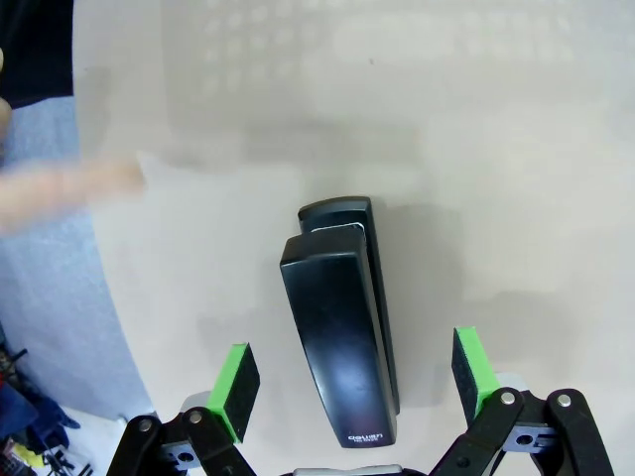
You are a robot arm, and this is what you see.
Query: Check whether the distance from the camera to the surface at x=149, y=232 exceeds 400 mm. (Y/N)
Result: N.
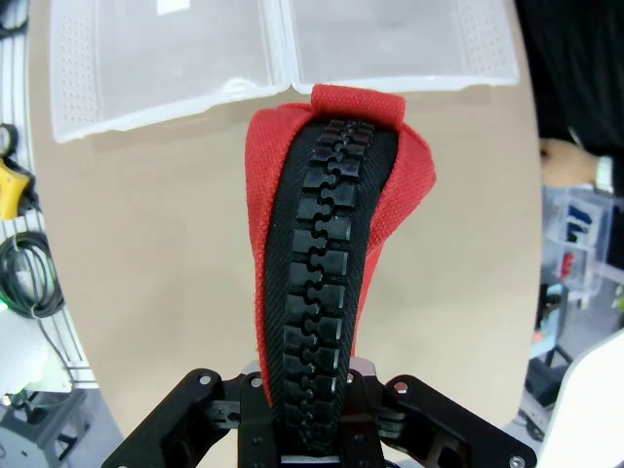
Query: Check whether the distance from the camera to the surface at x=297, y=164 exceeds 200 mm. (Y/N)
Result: N.
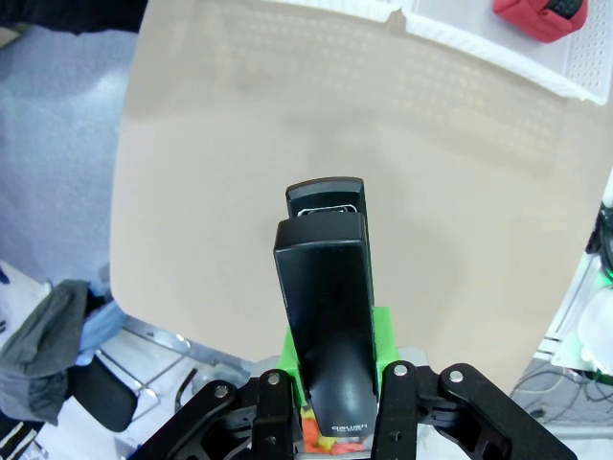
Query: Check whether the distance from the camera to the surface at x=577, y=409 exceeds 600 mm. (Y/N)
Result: Y.
